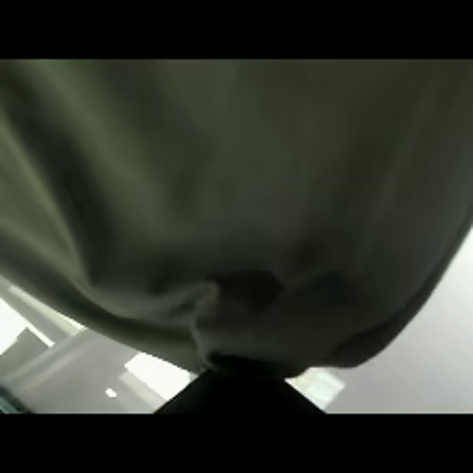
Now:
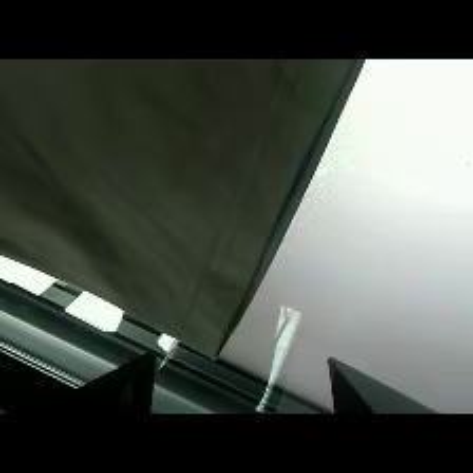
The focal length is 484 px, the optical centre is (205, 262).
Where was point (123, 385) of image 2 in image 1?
on the gripper
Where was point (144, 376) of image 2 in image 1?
on the gripper
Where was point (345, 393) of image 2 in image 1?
on the gripper
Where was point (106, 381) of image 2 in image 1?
on the gripper
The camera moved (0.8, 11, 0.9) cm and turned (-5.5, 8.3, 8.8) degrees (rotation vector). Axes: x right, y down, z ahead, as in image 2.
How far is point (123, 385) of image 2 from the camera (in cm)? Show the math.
In image 1: it moves with the camera, so can't triangulate
Depth by eye ≈ 13.3 cm
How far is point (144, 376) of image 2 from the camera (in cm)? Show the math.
In image 1: it moves with the camera, so can't triangulate
Depth by eye ≈ 15.0 cm
